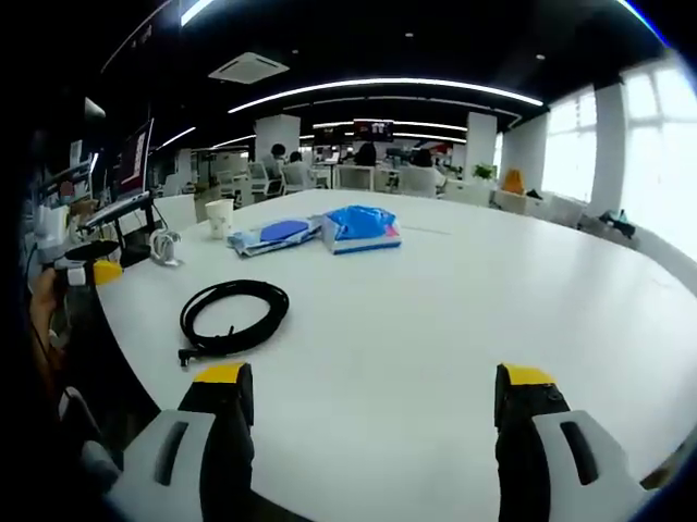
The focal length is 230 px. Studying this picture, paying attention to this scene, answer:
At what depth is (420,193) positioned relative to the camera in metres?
2.697

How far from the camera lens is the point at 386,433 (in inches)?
4.97

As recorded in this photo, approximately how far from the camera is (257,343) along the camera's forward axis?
0.630 feet

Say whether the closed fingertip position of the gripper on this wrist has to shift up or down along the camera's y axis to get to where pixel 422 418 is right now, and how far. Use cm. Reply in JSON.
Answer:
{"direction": "down", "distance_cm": 5.8}

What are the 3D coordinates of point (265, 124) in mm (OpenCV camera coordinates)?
(-2312, -3229, 4234)

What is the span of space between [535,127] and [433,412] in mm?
4612

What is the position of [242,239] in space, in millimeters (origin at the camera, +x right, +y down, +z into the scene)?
(-243, -48, 407)

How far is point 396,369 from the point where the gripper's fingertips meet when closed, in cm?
6.7

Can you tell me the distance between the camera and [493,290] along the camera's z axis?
301 millimetres

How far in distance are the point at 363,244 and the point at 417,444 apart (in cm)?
34.0

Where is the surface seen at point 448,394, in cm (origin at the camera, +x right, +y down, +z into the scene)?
(6.7, 10.5, 15.5)

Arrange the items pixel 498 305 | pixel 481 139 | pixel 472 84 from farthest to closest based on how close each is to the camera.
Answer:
pixel 481 139, pixel 472 84, pixel 498 305

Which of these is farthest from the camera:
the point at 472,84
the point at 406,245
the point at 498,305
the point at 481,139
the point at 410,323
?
the point at 481,139

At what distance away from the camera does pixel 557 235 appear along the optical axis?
2.168 ft

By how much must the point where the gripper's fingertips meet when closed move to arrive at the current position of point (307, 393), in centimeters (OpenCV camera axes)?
(-5.6, 4.6, 2.8)

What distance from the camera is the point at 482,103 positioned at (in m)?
3.555

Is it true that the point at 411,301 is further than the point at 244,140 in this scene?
No

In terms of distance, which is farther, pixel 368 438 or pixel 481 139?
pixel 481 139

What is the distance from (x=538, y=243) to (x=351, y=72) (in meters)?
4.352

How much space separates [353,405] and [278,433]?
0.199ft

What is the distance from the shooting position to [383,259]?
0.392m

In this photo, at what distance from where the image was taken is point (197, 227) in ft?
1.908

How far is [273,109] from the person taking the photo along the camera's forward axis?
4.196 m

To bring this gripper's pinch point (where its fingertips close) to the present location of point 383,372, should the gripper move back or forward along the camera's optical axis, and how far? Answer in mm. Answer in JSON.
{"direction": "forward", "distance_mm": 52}

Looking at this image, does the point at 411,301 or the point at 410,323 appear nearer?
the point at 410,323

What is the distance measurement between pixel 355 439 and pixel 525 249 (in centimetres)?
56.5

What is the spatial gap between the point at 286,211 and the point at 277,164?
2962 mm
